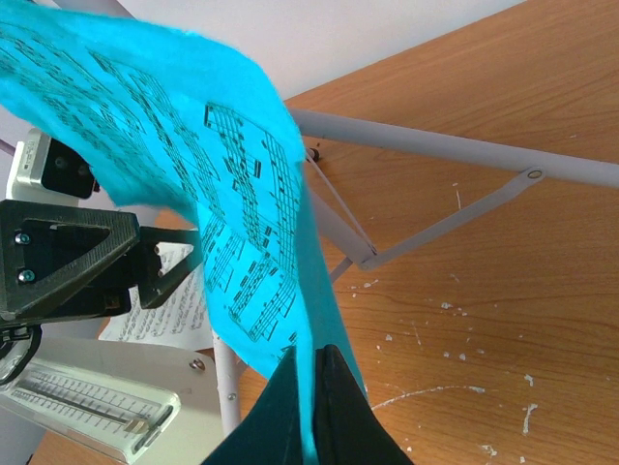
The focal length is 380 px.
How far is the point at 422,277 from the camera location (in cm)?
33.9

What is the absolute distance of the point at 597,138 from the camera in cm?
30.7

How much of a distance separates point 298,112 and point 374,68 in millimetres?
418

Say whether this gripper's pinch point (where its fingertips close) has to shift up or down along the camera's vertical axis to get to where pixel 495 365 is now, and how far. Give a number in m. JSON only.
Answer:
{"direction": "down", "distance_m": 0.063}

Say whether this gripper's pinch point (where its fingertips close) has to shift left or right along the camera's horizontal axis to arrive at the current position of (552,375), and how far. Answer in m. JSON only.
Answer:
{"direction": "right", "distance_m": 0.158}

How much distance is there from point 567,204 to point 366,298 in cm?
18.5

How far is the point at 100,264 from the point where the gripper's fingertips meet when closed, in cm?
15.9

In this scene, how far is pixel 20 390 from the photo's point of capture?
29.2cm

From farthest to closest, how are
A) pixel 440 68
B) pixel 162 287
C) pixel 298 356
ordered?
pixel 440 68
pixel 162 287
pixel 298 356

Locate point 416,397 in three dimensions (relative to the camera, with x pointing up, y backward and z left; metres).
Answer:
(-0.128, -0.289, -0.082)

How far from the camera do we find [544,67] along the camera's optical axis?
0.376 metres

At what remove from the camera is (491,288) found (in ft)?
0.973

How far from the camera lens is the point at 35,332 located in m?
0.289

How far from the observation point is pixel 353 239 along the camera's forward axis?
292 mm

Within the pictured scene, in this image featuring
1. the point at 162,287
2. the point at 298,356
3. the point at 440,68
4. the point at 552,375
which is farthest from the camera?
the point at 440,68

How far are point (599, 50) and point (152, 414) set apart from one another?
1.749 feet

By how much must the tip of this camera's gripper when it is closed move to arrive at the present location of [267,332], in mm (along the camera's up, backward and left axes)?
(-9, -59, 18)

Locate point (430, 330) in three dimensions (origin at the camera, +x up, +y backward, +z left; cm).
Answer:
(-8.2, -30.9, -10.0)

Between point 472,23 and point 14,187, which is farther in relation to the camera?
point 472,23

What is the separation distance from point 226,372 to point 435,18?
1.647 ft

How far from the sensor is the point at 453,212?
1.160ft

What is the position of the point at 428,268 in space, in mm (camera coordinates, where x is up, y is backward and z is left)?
(-34, -339, -107)

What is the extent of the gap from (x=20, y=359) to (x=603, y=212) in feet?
1.479

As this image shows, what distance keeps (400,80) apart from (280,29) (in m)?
0.213

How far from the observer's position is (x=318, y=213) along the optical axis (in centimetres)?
26.8

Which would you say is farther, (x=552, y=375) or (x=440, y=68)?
(x=440, y=68)

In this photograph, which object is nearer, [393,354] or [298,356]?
[298,356]
